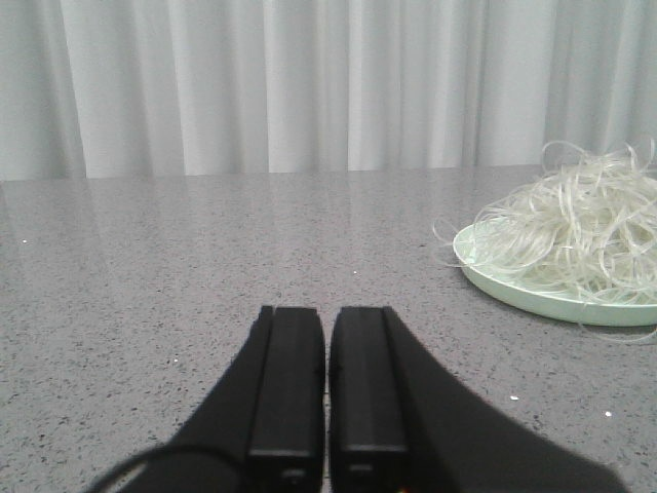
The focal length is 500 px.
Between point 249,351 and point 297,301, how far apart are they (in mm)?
283

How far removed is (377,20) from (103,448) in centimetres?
65.6

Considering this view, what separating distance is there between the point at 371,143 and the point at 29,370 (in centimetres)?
58.7

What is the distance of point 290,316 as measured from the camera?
109mm

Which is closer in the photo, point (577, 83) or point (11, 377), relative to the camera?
point (11, 377)

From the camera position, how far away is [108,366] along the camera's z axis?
0.304 m

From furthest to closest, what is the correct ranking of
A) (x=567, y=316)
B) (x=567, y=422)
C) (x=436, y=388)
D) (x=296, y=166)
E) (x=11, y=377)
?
(x=296, y=166), (x=567, y=316), (x=11, y=377), (x=567, y=422), (x=436, y=388)

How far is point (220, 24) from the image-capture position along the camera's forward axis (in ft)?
2.431

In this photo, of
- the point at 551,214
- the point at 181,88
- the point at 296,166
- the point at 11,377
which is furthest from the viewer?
the point at 296,166

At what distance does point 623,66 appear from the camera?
0.752 meters

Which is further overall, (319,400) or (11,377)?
(11,377)

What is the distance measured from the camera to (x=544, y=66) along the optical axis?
751 millimetres

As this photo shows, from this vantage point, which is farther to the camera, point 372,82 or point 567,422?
point 372,82

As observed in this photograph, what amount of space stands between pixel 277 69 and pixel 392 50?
17.4 centimetres

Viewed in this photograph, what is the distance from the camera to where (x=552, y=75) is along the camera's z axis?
2.527 ft

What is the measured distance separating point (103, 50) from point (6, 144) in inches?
8.43

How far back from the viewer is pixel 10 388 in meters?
0.286

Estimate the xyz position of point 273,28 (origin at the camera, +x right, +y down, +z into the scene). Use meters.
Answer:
(-0.081, -0.282, 0.729)

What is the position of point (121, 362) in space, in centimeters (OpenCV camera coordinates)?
(-12.6, 8.4, 30.8)

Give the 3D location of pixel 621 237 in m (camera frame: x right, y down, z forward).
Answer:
(0.197, 0.009, 0.342)

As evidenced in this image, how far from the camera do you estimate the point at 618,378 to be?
276 mm

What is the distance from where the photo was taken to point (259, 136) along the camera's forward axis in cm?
79.5

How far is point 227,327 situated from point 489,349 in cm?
17.0
